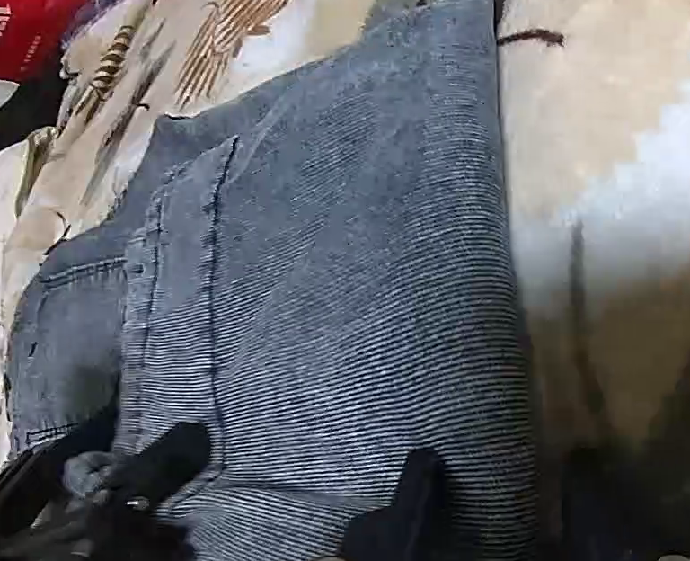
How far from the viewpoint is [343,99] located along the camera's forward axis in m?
0.174

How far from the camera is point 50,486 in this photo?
0.214 m

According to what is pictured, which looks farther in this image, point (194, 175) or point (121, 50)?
point (121, 50)

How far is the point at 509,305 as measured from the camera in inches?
4.58

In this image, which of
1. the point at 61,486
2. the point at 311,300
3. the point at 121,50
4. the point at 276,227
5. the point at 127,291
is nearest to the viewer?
the point at 311,300

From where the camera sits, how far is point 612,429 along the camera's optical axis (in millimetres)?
98

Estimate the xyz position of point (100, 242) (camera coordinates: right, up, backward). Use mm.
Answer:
(-159, 26, -330)

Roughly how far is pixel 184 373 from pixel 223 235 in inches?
2.05

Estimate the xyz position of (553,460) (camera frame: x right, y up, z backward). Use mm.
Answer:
(43, -38, -106)

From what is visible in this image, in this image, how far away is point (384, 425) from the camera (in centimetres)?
12.5

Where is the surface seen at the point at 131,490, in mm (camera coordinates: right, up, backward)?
(-74, -66, -165)

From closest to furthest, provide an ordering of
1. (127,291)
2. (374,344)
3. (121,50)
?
(374,344) → (127,291) → (121,50)

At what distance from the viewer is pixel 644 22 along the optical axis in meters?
0.118

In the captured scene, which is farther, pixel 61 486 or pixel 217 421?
pixel 61 486

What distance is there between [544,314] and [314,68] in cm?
13.4

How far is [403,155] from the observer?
5.69 inches

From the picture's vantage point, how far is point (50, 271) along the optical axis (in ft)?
1.153

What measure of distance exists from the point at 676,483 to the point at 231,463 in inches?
5.26

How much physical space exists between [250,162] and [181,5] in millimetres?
415

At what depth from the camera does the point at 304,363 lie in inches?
5.97

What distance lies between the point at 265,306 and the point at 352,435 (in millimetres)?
58

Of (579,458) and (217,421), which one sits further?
(217,421)

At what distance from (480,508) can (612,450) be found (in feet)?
0.097
